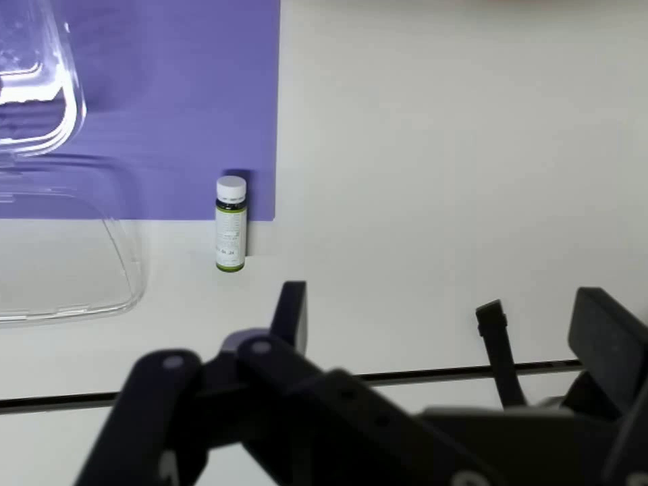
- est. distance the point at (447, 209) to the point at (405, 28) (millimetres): 158
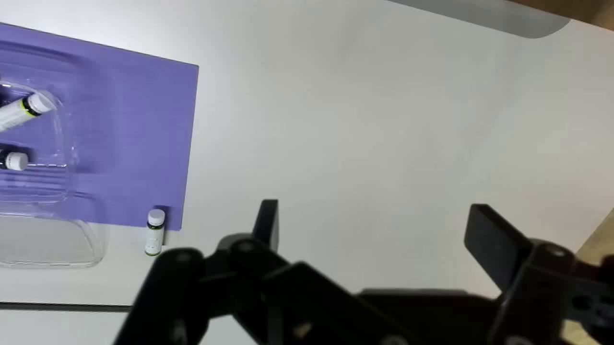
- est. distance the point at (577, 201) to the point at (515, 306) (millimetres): 761
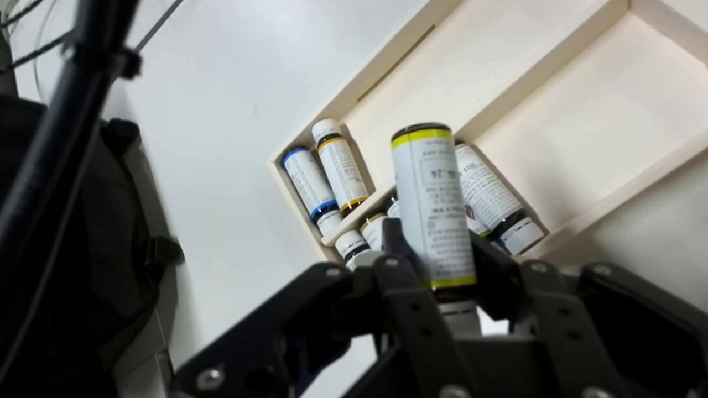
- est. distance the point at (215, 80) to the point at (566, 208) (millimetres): 350
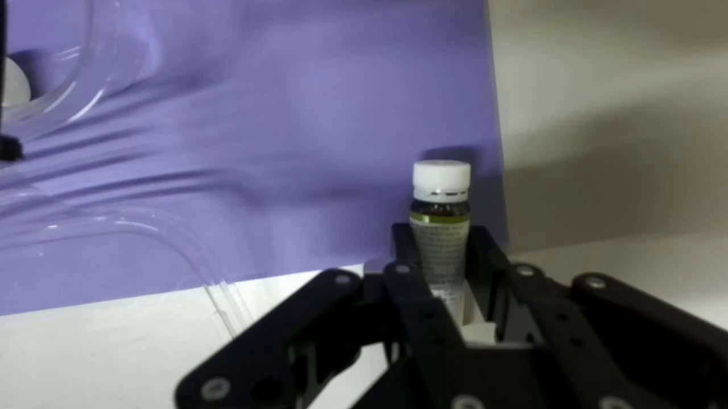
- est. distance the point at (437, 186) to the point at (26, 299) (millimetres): 189
